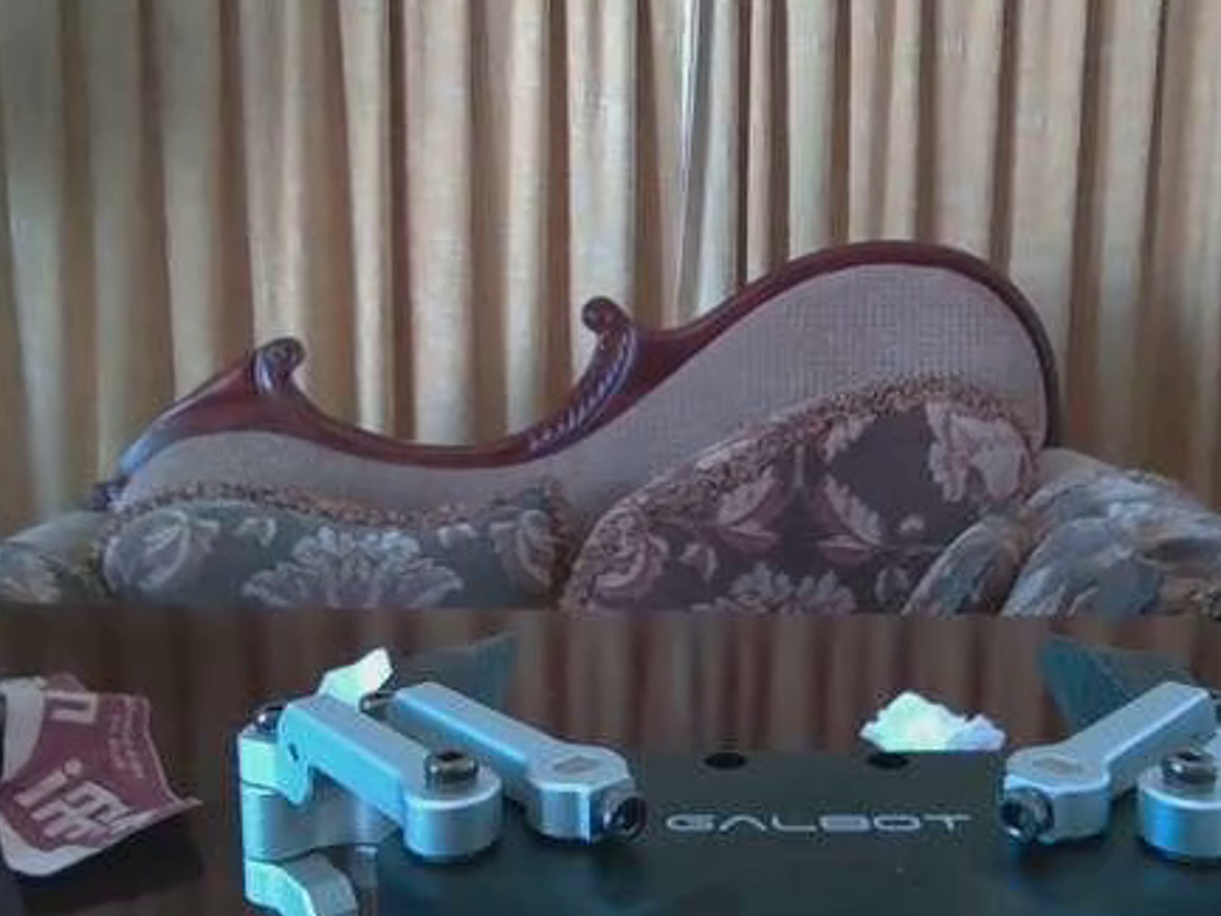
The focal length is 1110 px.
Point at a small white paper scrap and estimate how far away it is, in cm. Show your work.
Position in the image: (912, 725)
Edge pixels: (867, 721), (991, 721)
Size in pixels = 991 − 867 = 124 px
Real size ≈ 6.3 cm
Depth = focal length × real size ÷ size in pixels = 1110 × 6.3 ÷ 124 = 56.4 cm
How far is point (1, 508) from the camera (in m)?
2.45
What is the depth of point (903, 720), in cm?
55.4
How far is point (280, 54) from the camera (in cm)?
237.4
